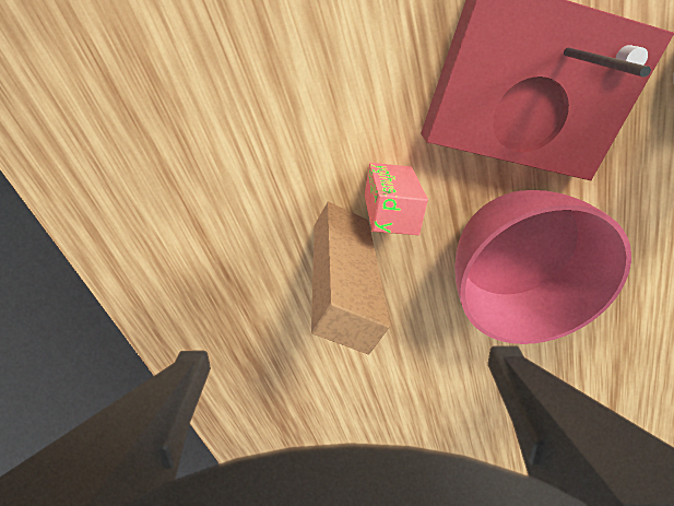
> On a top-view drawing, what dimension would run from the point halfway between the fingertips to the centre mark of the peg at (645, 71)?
5.4 inches
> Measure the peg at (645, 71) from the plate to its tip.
2.6 inches
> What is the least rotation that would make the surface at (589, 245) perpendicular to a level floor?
18 degrees
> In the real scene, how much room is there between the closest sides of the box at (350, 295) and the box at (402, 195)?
0.6 inches
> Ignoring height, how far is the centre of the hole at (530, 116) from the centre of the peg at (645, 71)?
1.4 inches
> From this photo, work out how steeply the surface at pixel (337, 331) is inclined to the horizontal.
0 degrees
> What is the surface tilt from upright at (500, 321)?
9 degrees
